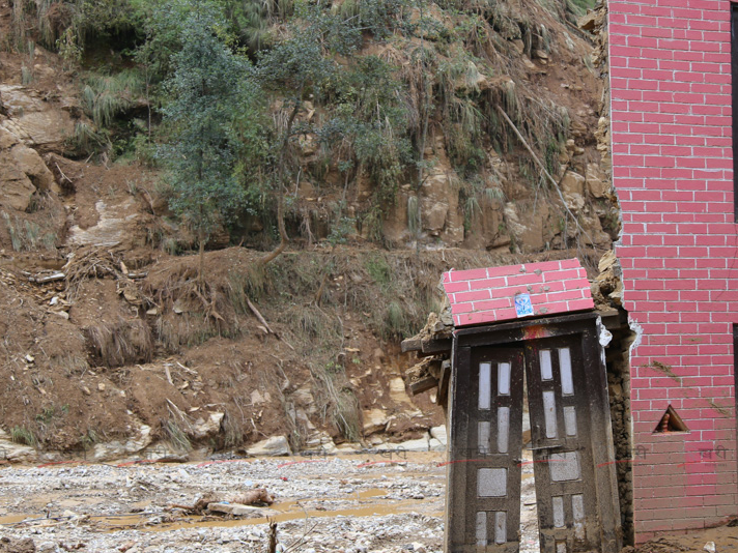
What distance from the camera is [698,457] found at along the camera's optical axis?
706 cm

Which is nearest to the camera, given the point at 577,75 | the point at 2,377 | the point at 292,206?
the point at 2,377

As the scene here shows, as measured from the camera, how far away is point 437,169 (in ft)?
73.7

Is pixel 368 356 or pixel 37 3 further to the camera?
pixel 37 3

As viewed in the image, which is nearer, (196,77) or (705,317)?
(705,317)

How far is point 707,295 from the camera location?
711cm

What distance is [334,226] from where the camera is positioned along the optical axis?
2100 centimetres

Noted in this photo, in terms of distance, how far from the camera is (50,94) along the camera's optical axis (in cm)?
2251

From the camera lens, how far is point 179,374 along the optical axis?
1812cm

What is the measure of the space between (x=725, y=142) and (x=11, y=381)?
1352 centimetres

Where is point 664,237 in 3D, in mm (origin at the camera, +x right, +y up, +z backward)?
(2235, 294, -7106)

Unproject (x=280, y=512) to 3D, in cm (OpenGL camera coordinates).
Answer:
(-108, -288, -1181)

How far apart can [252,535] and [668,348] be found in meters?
5.15

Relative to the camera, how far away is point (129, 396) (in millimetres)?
17250

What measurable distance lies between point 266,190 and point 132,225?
309 centimetres

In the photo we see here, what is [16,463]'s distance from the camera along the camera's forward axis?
15649 mm

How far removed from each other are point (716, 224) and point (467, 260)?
557 inches

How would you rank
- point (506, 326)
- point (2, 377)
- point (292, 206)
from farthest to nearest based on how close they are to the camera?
point (292, 206) → point (2, 377) → point (506, 326)

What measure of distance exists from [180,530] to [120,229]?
11705mm

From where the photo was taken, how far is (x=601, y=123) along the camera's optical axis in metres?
7.54

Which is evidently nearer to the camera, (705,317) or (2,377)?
(705,317)

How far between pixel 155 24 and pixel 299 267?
6403 mm

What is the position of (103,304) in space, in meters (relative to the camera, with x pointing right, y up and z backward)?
(-5.23, -0.55, -18.97)
